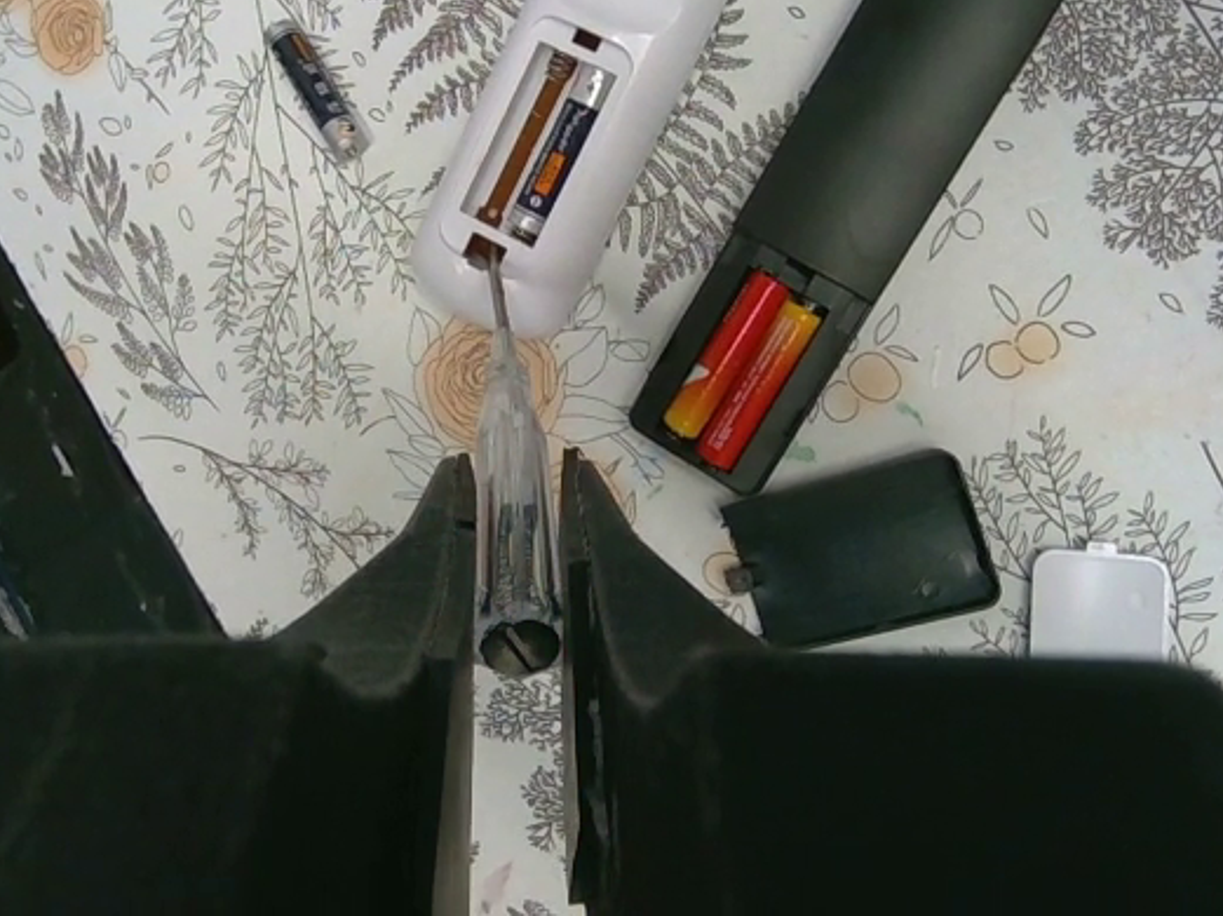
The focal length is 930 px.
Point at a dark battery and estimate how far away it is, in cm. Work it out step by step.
Position in the image: (538, 198)
Opposite edges: (518, 238), (599, 69)
Size in pixels = √((599 − 518)² + (238 − 69)²) = 187 px
Real size ≈ 4.5 cm
Depth = focal length × real size / size in pixels = 930 × 4.5 / 187 = 22.4 cm
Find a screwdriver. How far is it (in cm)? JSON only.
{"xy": [517, 632], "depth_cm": 11.4}
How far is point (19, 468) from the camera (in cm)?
30.1
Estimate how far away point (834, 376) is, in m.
0.225
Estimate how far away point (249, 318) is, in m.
0.270
